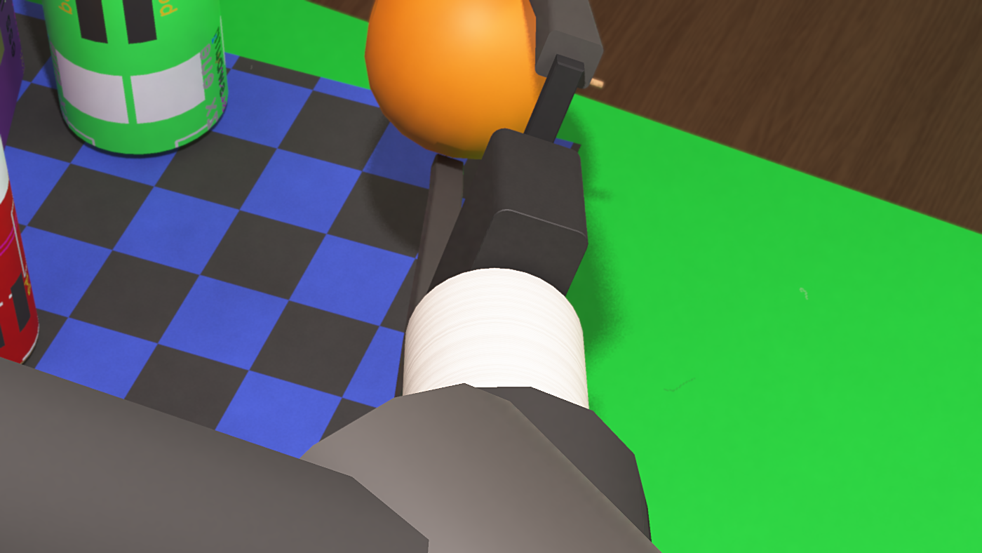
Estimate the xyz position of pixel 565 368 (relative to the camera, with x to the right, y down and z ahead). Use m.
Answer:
(0.019, 0.024, 0.567)

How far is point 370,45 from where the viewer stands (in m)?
0.757

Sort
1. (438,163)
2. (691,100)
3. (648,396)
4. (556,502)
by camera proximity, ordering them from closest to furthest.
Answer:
(556,502) < (438,163) < (648,396) < (691,100)

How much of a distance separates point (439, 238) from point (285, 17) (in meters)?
0.270

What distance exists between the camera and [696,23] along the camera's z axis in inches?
80.89

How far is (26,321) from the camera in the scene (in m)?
0.830

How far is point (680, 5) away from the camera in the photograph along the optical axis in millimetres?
2071

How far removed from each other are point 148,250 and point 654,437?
21.9 centimetres

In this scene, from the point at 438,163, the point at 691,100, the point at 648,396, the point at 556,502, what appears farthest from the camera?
the point at 691,100

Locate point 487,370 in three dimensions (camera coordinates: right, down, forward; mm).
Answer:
(-1, 24, 552)

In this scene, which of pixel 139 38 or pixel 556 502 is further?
pixel 139 38

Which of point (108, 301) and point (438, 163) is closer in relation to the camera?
point (438, 163)

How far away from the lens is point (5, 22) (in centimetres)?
91.5

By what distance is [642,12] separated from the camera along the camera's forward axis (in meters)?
2.064

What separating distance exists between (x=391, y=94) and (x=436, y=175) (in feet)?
0.116

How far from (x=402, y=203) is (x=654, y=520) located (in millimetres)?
185

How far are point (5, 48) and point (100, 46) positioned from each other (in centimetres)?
6.6

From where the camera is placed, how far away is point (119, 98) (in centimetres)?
89.0

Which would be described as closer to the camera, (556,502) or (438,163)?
(556,502)

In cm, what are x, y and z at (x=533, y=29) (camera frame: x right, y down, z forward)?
(1.4, -8.2, 73.5)

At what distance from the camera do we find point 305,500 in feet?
1.466

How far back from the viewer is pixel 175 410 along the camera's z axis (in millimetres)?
829
